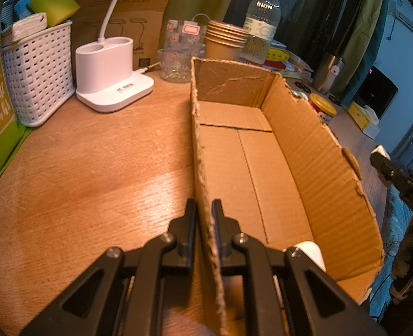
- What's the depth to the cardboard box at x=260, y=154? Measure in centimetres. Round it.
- ~19 cm
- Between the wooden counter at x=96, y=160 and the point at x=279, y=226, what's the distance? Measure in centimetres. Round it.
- ~18 cm
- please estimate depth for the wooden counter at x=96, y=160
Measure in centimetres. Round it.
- ~14 cm
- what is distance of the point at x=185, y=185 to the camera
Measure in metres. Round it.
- ~0.15 m
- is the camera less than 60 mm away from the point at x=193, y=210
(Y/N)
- N
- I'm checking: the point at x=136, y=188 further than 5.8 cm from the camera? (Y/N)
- Y
